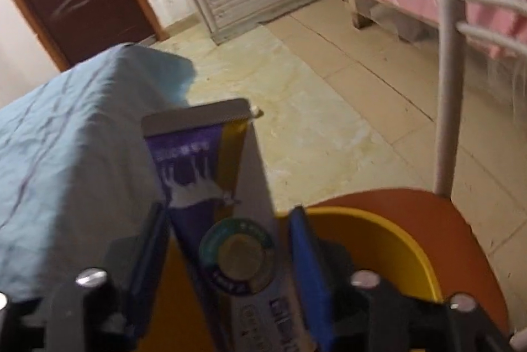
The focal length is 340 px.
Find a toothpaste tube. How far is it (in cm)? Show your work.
Position in the image: (204, 148)
Endpoints: (187, 265), (280, 240)
Size in pixels = √((280 − 187)² + (265 − 240)²) = 96 px
True size ≈ 3.1 cm
Distance from the camera = focal length × true size / size in pixels = 340 × 3.1 / 96 = 11.0 cm
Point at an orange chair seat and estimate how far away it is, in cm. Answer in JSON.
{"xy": [462, 268], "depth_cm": 31.5}
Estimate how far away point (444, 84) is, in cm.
32.8
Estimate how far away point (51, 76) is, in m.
2.495
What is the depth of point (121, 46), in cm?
33.7
